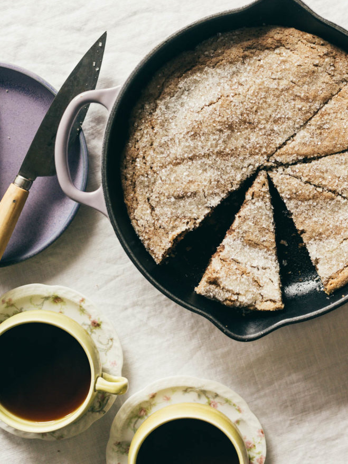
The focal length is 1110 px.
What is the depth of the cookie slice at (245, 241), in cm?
95.1
